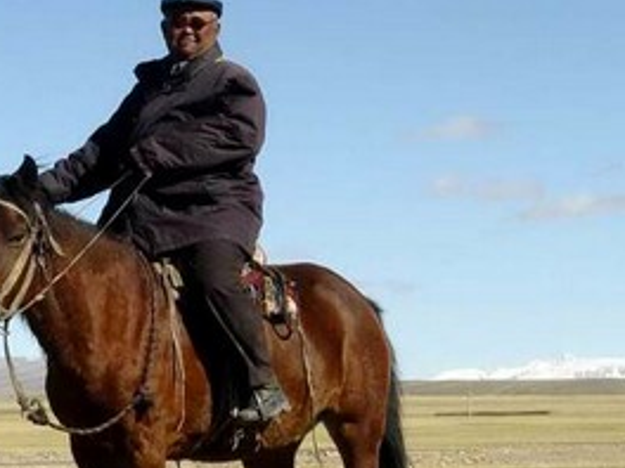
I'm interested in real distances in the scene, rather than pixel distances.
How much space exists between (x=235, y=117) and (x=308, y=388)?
2.14 metres

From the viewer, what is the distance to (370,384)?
13458 mm

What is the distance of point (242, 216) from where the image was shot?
12.0 m

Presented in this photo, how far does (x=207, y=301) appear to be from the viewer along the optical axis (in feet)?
38.4

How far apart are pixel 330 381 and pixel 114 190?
2.23 m

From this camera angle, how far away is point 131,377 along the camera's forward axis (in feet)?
36.5

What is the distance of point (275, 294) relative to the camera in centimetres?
1241

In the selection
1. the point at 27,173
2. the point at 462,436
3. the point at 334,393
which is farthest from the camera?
the point at 462,436

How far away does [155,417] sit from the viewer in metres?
11.2

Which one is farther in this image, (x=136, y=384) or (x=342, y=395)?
(x=342, y=395)

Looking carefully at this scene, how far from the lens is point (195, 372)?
1170 cm

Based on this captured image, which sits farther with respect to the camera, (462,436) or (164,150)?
(462,436)

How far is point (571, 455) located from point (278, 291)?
43307 millimetres

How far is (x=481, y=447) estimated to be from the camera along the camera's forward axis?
62.0m

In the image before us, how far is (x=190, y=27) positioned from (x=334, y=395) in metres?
3.08

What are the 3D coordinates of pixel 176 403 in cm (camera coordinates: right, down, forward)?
(-90, 113, 1147)

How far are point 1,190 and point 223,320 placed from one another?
1.81 meters

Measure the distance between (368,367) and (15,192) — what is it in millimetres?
3676

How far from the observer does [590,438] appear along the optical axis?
76164 millimetres

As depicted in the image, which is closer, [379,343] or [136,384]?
[136,384]

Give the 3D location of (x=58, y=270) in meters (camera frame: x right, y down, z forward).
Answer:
(-1.63, 0.24, 11.00)

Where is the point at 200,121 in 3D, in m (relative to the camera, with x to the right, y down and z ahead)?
(-0.77, -0.77, 11.80)

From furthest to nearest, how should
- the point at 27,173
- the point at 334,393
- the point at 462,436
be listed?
the point at 462,436 > the point at 334,393 > the point at 27,173
